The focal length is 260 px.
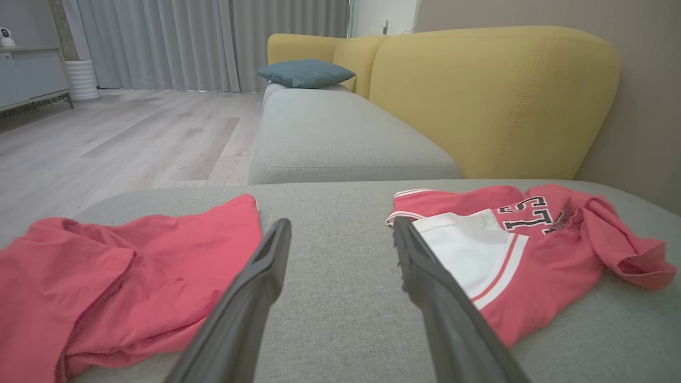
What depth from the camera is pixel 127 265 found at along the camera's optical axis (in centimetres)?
20.1

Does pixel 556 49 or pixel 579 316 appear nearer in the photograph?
pixel 579 316

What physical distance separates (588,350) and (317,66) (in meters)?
1.786

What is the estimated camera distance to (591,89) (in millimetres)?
573

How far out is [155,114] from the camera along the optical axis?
215.2 centimetres

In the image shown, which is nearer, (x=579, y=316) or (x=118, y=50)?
(x=579, y=316)

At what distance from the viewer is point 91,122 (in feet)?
6.074

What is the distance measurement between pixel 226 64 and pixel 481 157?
344.4 centimetres

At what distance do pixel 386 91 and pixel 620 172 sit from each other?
962 mm

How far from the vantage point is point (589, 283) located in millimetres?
250

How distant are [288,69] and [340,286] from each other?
5.393ft

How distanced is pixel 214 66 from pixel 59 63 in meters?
1.475

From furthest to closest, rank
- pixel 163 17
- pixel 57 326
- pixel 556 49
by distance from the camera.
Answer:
pixel 163 17 > pixel 556 49 > pixel 57 326

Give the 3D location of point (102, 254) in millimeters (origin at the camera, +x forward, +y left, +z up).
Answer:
(203, 192, -42)

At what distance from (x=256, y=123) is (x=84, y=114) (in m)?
1.415

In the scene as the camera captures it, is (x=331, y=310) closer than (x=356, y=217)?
Yes

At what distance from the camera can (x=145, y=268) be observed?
21.8 centimetres

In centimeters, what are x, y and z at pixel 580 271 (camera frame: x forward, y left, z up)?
(26.0, -24.9, -7.1)

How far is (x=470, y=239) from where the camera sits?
28.5cm

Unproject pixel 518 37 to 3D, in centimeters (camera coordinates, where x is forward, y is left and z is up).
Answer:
(59.7, -42.5, 39.5)

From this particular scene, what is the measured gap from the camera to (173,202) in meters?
0.369

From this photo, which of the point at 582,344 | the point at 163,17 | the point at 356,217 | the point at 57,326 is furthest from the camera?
the point at 163,17

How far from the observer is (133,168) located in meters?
1.259
